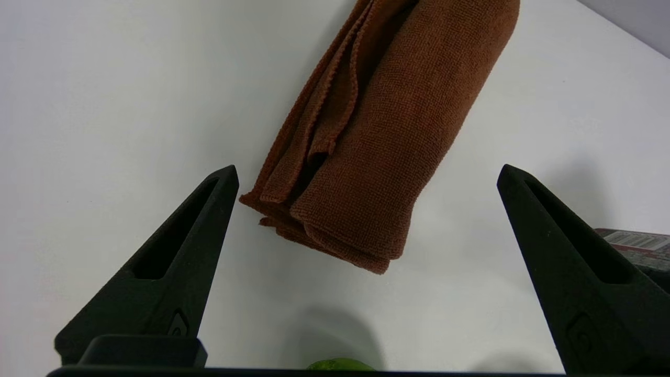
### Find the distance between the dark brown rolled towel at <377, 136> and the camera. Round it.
6 inches

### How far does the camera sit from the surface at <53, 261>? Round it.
7 inches

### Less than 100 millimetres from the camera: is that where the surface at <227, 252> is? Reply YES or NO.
NO

